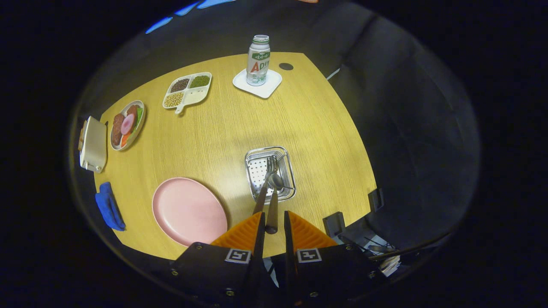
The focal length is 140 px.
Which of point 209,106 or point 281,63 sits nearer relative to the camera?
point 209,106

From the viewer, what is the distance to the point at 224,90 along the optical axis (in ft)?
1.20

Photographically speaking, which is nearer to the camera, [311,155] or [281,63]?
[311,155]

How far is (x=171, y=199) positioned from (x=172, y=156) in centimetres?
12.5

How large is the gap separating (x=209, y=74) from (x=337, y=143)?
497 mm

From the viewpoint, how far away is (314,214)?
314 mm

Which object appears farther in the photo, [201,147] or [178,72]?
[178,72]

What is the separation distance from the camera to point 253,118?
1.155ft

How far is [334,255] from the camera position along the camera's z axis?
56 mm

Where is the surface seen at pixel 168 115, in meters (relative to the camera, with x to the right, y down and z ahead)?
(-0.329, -0.154, 0.314)

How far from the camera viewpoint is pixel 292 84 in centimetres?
40.5

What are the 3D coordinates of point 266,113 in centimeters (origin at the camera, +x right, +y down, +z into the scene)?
(-2.7, -14.5, 36.2)

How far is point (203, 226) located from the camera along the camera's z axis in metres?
0.26

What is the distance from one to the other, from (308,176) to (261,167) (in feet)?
0.39

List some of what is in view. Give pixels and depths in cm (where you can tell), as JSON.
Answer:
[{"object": "blue cloth", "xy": [109, 206]}, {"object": "wooden table", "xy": [239, 115], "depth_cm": 34.9}, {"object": "fork", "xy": [265, 182], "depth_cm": 29.1}, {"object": "wire holder", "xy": [253, 157]}, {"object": "pink plate", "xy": [188, 211], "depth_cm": 25.9}, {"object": "white coaster", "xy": [269, 87], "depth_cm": 38.4}]

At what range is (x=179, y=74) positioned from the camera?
355 millimetres

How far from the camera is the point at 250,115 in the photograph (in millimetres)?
353

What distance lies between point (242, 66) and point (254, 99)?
0.22m
